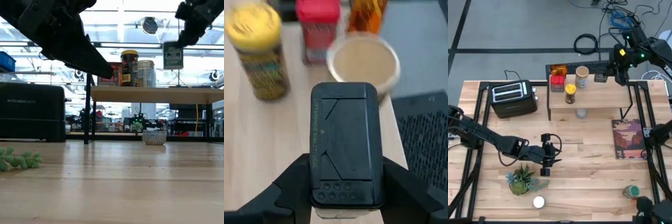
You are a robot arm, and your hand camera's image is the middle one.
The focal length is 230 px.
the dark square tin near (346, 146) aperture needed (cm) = 3
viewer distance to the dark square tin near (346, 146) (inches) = 4
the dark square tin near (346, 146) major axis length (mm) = 55
